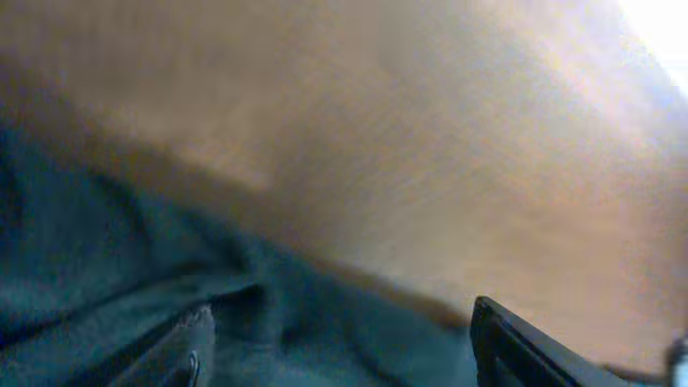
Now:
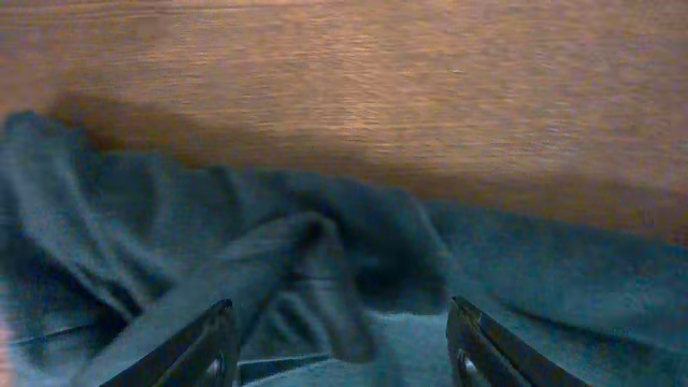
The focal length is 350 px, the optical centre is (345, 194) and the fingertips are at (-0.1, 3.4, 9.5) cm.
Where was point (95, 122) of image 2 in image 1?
out of view
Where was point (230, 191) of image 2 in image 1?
[139, 221]
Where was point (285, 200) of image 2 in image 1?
[207, 250]
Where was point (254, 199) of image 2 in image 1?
[172, 239]
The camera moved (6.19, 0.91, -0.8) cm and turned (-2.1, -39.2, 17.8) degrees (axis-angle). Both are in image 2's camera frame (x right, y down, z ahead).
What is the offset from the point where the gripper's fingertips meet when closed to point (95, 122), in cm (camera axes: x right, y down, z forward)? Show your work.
In image 1: out of view, so can't triangulate
Estimated depth: about 15.9 cm
Right of the camera = (x - centre x) * depth / focal length = (95 - 345) * 15.9 / 350 = -11.4 cm
Down from the camera = (y - centre y) * depth / focal length = (122 - 194) * 15.9 / 350 = -3.3 cm
Offset = (right, down, depth) - fingertips = (-11.4, -3.3, 15.9) - (-0.1, 3.4, 9.5) = (-11.3, -6.7, 6.4) cm
Between the fingers? no
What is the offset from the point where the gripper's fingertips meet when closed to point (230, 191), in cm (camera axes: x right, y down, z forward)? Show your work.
In image 1: (139, 221)
Lens distortion: small
With the camera's turn undone = (139, 221) rotated by (2.1, 39.2, -17.8) degrees = (409, 224)
Parallax in x = 409 - 230 = 179 px
Pixels from centre = 409 - 345 = 64 px
Depth = (focal length * move right - pixels from centre * move ahead) / parallax = (350 * 6.19 - 64 * (-0.8)) / 179 = (2166.5 - (-51.2)) / 179 = 2217.7 / 179 = 12.4 cm
Right of the camera = (x - centre x) * depth / focal length = (230 - 345) * 12.4 / 350 = -4.1 cm
Down from the camera = (y - centre y) * depth / focal length = (191 - 194) * 12.4 / 350 = -0.1 cm
Offset = (right, down, depth) - fingertips = (-4.1, -0.1, 12.4) - (-0.1, 3.4, 9.5) = (-4.0, -3.5, 2.9) cm
Between the fingers? no
